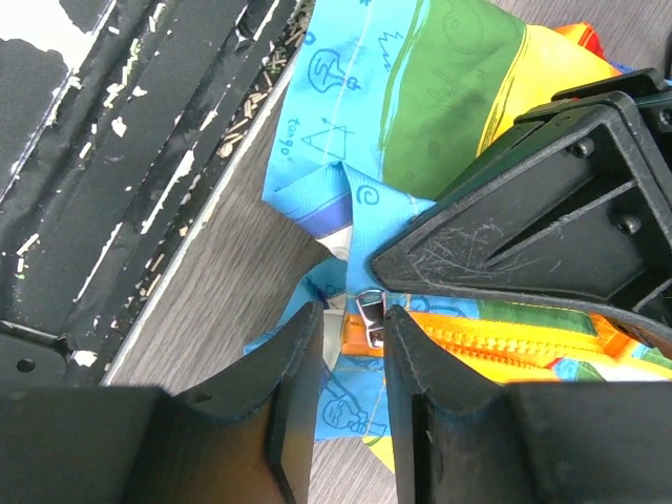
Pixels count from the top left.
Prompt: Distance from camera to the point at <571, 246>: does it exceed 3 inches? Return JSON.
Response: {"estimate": true}

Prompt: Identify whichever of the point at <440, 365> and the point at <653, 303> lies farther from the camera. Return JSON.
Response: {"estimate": "point at <653, 303>"}

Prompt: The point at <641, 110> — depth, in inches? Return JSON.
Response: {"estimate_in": 4.8}

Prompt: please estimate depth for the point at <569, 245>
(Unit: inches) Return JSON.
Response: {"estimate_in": 5.5}

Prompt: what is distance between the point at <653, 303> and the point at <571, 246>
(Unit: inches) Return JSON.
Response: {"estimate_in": 1.3}

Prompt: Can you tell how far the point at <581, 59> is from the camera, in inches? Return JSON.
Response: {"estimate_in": 8.5}

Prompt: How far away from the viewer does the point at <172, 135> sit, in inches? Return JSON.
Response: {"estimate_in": 7.7}

